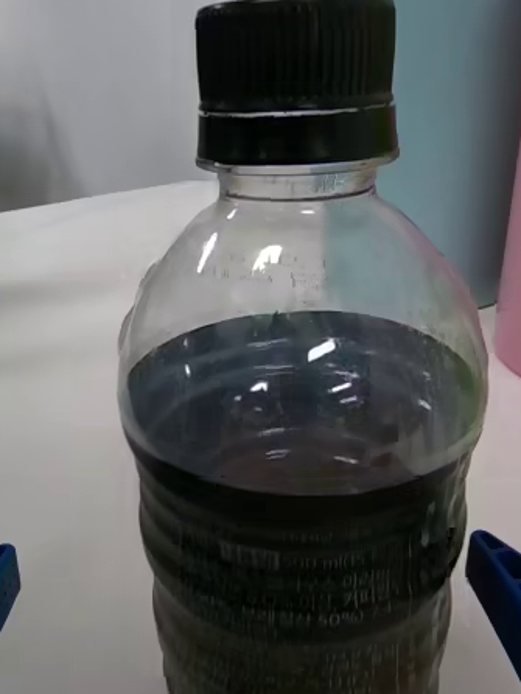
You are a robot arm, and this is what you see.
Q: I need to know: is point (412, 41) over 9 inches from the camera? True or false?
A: true
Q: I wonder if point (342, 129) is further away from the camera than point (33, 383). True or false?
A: false
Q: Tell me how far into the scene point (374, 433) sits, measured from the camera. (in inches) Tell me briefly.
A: Approximately 3.7 inches.
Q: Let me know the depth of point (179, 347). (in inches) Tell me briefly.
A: 3.9 inches, roughly.
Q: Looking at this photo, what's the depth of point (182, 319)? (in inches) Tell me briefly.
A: Close to 3.9 inches.
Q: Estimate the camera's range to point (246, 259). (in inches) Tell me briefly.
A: Around 3.9 inches.
